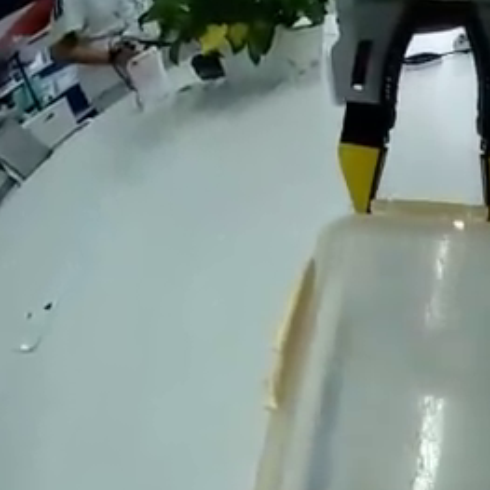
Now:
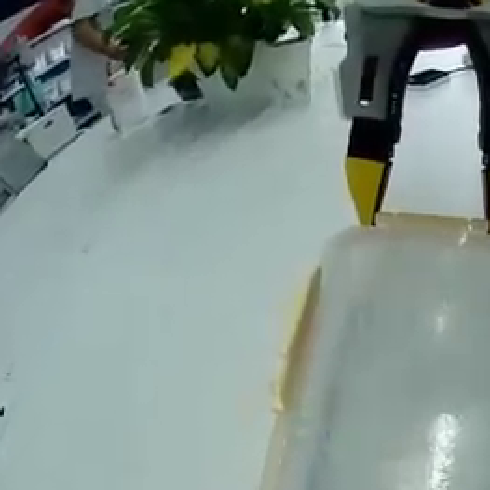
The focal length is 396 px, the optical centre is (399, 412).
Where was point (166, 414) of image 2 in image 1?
[218, 278]
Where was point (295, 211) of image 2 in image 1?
[319, 151]
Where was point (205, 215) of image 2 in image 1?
[241, 156]
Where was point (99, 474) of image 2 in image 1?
[151, 328]
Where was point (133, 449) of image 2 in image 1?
[186, 305]
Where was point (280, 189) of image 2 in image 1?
[304, 137]
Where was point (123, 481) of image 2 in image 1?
[175, 328]
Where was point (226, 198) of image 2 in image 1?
[258, 145]
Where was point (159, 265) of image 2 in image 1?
[204, 190]
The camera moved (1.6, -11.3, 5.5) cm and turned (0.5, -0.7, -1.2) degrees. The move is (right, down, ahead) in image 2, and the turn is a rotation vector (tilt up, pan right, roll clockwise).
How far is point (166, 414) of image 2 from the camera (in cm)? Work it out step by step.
Same point in image 1: (218, 278)
Lens distortion: too large to triangulate
Depth by eye ≈ 23.7 cm
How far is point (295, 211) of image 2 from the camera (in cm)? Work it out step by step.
Same point in image 1: (319, 151)
Lens distortion: too large to triangulate
Depth by eye ≈ 32.6 cm
